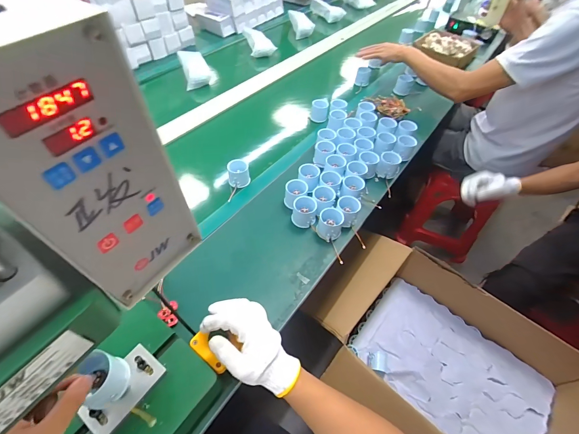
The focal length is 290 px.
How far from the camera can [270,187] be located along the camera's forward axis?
2.396 feet

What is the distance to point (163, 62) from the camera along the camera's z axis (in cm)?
123.2

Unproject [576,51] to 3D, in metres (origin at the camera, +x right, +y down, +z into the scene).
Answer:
(0.771, -0.445, 0.777)

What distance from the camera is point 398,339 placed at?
0.962 m

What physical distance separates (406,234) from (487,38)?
45.29 inches

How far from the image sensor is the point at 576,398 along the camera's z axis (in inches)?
31.60

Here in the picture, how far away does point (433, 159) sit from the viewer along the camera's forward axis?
1306 millimetres

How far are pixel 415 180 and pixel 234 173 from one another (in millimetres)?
1058

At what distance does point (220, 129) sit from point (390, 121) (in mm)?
1193

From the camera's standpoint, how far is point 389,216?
5.408ft

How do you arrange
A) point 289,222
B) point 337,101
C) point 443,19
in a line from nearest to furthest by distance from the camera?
point 289,222
point 337,101
point 443,19

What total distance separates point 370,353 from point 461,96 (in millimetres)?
896

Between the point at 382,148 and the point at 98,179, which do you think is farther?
the point at 382,148

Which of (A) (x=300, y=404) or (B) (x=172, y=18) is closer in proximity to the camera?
(A) (x=300, y=404)

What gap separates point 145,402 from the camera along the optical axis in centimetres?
38.3

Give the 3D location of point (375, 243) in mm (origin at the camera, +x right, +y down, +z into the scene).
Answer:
(298, 93, 997)

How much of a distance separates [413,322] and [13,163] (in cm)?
113.1

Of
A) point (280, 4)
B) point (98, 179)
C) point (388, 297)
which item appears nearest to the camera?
point (98, 179)

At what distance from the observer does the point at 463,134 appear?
48.93 inches

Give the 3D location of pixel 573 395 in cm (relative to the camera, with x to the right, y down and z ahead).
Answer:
(79.7, 50.0, 80.9)

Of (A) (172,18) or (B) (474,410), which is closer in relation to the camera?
(B) (474,410)

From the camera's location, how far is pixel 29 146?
12.8 cm

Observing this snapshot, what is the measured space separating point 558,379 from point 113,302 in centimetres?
125.0
